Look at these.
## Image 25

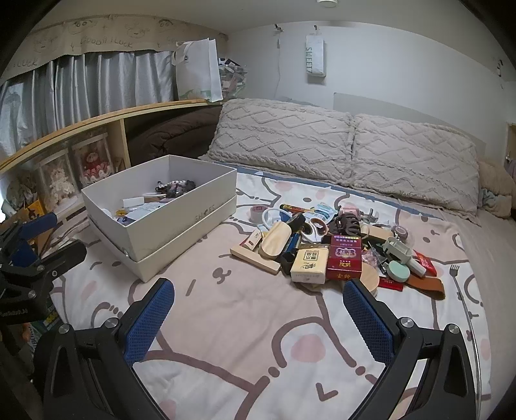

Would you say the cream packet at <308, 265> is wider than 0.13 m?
no
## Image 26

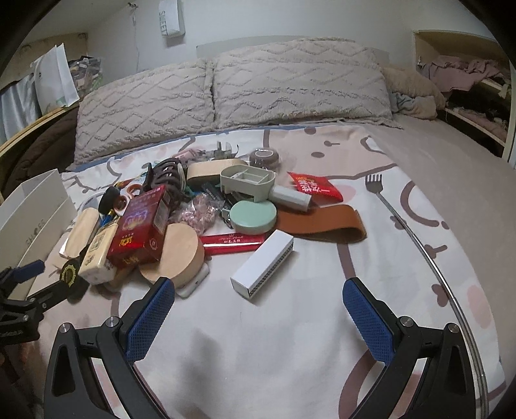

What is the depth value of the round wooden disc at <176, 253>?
0.166 m
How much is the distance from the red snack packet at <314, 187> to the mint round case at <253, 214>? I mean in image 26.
0.085 m
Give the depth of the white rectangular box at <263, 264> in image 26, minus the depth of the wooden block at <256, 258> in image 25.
-0.192 m
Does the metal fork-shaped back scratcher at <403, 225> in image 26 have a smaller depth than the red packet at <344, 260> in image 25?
yes
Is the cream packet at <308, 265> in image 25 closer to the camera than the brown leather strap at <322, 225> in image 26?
no
